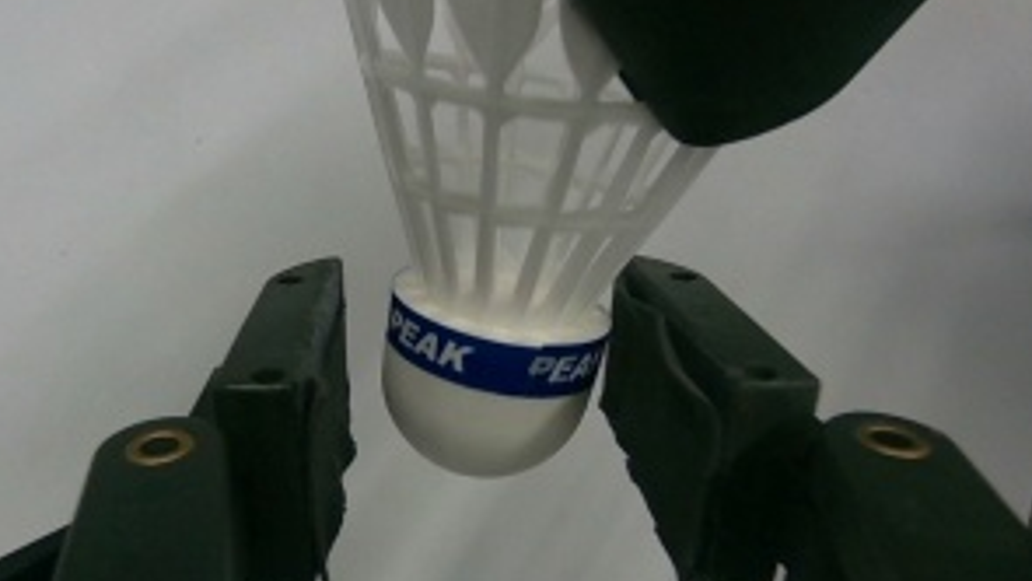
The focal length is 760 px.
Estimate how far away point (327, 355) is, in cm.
8.9
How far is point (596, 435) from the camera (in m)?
0.183
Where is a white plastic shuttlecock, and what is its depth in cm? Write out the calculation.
Location: (543, 173)
Edges: (399, 205), (701, 167)
Size in pixels = √((701 - 399)² + (205 - 167)²) = 304 px
Real size ≈ 2.9 cm
Depth = focal length × real size / size in pixels = 760 × 2.9 / 304 = 7.2 cm
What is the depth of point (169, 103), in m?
0.211
